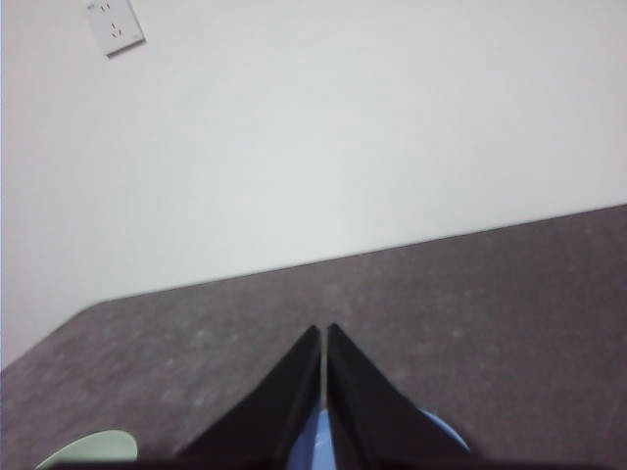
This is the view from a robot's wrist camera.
In camera coordinates, the surface at [190, 61] has a depth of 0.739 m.
Measured from the camera, the surface at [134, 446] is 0.425 m away.
Of the two, the surface at [112, 394] and the surface at [194, 291], the farther is the surface at [194, 291].
Relative to the camera, the surface at [257, 150] sits at a depth of 0.776 m.
distance from the surface at [112, 394] to the surface at [190, 61] is roughly 0.534 m
The surface at [324, 273] sits 0.785 m from the camera.
The photo places the surface at [252, 346] at a depth of 0.638 m.
Going straight from the surface at [257, 150] to the surface at [134, 446] covers 0.500 m.
